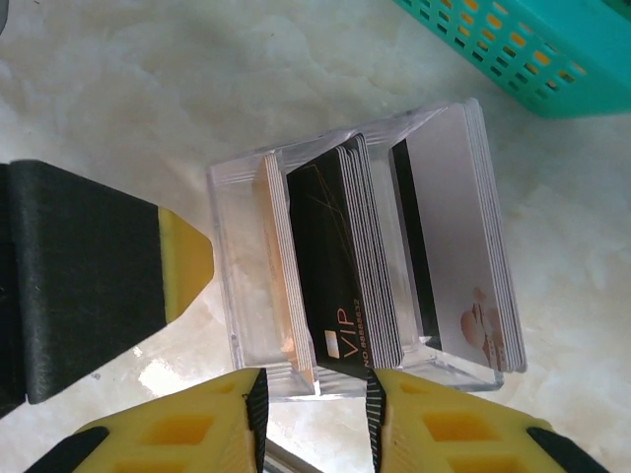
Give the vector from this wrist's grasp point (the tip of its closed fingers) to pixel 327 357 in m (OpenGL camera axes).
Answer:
(0.004, -0.013, -0.068)

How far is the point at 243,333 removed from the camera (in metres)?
0.207

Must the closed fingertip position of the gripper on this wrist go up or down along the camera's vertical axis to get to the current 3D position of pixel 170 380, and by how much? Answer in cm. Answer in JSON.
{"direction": "down", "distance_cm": 4.2}

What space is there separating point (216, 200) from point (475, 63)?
148mm

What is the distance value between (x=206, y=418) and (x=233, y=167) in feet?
0.512

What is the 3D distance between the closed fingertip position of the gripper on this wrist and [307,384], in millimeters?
60

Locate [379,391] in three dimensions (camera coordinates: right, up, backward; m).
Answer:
(0.013, -0.031, -0.078)

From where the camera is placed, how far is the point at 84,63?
0.221 meters

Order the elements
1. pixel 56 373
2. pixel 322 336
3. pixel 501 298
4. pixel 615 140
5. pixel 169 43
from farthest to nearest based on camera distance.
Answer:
pixel 169 43 → pixel 615 140 → pixel 322 336 → pixel 501 298 → pixel 56 373

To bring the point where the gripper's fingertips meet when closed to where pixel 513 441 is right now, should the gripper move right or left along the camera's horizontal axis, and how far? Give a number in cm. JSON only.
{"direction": "right", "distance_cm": 3.0}

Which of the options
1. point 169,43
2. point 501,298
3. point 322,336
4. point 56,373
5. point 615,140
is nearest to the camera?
point 56,373

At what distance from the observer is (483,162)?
12.0 centimetres

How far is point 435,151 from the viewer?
13.5 cm

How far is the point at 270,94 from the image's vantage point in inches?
8.22

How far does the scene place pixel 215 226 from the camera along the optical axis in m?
0.210

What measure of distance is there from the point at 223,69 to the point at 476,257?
0.168m

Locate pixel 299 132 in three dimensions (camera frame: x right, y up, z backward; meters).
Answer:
(-0.009, 0.058, -0.207)

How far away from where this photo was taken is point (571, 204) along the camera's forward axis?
0.191 m

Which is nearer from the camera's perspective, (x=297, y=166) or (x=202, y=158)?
(x=297, y=166)

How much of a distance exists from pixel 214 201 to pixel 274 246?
70 millimetres

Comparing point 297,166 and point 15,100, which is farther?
point 15,100

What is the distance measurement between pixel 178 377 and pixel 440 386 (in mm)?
172

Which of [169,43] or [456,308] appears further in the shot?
[169,43]

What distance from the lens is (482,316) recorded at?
0.406 feet

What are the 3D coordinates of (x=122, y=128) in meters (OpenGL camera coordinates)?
(-0.109, 0.064, -0.218)

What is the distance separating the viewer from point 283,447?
0.204 meters

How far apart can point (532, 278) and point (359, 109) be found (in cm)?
12.3
